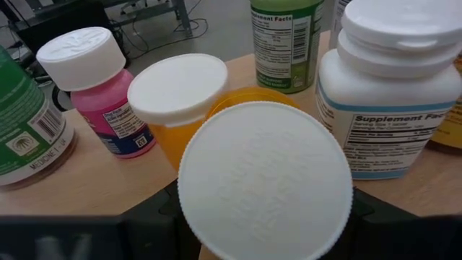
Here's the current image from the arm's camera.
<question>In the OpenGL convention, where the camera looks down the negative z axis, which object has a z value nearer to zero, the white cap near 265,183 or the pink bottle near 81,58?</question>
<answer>the white cap</answer>
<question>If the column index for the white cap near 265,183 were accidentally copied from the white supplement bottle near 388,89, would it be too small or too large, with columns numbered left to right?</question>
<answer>too large</answer>
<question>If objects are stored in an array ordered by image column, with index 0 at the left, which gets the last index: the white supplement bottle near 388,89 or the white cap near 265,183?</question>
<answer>the white supplement bottle</answer>
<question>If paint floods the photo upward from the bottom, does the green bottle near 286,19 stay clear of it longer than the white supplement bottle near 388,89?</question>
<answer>yes</answer>
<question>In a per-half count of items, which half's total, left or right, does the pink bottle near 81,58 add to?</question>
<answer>left</answer>
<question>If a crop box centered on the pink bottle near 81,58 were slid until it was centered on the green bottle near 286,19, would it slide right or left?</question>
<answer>right</answer>
